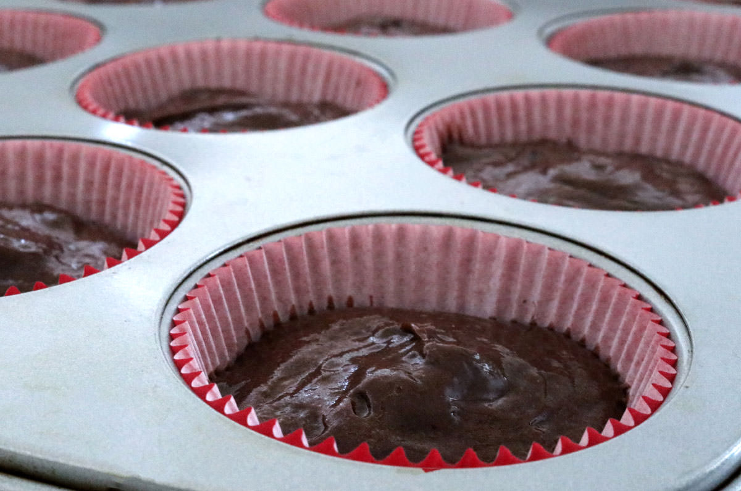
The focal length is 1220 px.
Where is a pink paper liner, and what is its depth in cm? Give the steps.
Position in the image: (422, 287)
Opposite edges: (185, 302), (667, 331)
Size in pixels = √((667 − 185)² + (331 − 302)²) = 483 px
Real size ≈ 6.9 cm
Distance = focal length × real size ÷ size in pixels = 1220 × 6.9 ÷ 483 = 17.4 cm
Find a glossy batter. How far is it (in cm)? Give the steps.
Position in the image: (425, 382)
Opposite edges: (214, 376), (623, 394)
Size in pixels = √((623 − 214)² + (394 − 376)²) = 409 px
Real size ≈ 5.3 cm
Distance = focal length × real size ÷ size in pixels = 1220 × 5.3 ÷ 409 = 15.8 cm
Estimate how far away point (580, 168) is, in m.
0.218
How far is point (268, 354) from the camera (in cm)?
16.7
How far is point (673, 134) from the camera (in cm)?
22.7
